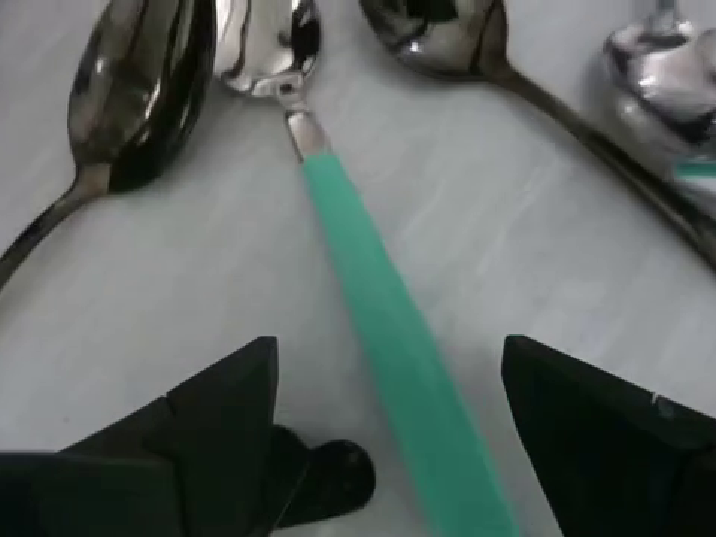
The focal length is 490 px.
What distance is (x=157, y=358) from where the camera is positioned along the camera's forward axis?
133 mm

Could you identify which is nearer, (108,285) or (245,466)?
(245,466)

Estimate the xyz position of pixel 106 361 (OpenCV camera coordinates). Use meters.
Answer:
(-0.071, 0.026, 0.134)

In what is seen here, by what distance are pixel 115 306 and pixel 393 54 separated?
0.369 feet

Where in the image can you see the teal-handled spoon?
[370,305]

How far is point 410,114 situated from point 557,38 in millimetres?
50

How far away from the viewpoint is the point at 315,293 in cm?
13.4

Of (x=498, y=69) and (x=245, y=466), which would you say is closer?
(x=245, y=466)

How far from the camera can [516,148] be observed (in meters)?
0.141

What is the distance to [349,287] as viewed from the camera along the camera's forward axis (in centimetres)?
12.9

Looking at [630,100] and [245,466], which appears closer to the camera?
[245,466]

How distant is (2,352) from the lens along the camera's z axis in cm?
13.6

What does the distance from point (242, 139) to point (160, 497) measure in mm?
117

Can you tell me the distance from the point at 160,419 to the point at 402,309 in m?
0.072

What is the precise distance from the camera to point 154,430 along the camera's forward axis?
0.063 m

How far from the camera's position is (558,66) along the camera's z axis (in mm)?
144

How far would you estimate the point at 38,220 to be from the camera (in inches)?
5.67

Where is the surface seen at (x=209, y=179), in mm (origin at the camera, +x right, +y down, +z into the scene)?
(-45, -27, 145)
